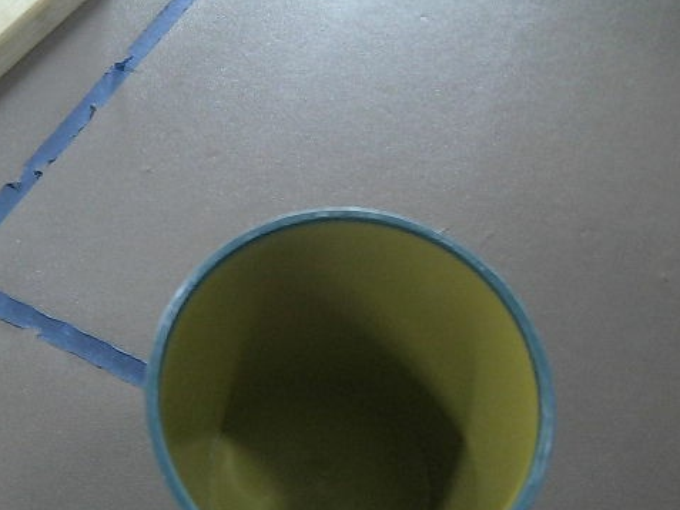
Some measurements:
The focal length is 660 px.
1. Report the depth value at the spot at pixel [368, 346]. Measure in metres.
0.202 metres
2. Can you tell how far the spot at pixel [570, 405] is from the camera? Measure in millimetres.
240 millimetres
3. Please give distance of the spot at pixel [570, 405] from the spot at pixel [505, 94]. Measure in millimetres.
154 millimetres
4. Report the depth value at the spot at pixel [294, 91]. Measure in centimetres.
31.0 centimetres
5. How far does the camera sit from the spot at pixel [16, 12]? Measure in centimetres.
29.7 centimetres
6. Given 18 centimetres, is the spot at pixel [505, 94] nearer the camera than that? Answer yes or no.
No
